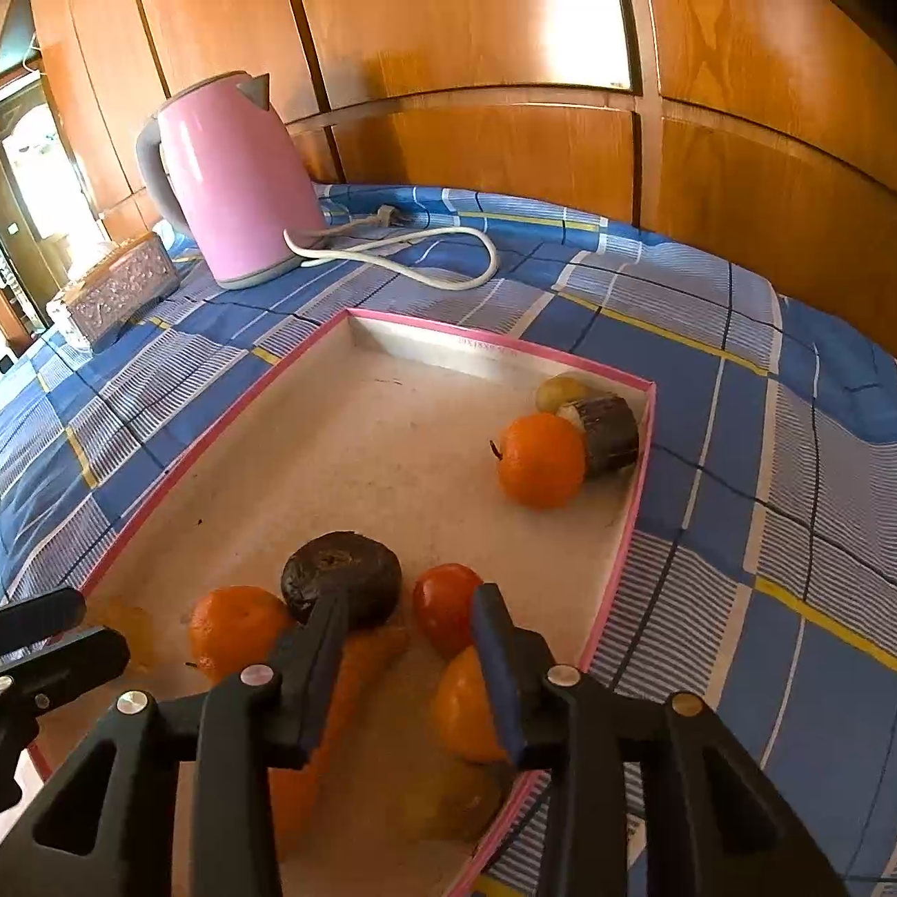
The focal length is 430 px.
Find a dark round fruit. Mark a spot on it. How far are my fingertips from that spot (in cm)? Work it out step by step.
Where the fingertips would meet: at (412, 597), depth: about 12.9 cm
Dark round fruit: at (350, 565), depth: about 14.3 cm
Ahead = object depth - fingertip depth = 14.3 - 12.9 = 1.4 cm
Right of the fingertips: about -2.1 cm
Down from the fingertips: about -0.8 cm
Straight-line distance = sqrt(ahead^2 + right^2 + down^2) = sqrt(1.4^2 + (-2.1)^2 + (-0.8)^2) = 2.6 cm
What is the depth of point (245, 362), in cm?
28.6
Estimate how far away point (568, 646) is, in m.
0.14
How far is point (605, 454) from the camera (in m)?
0.16
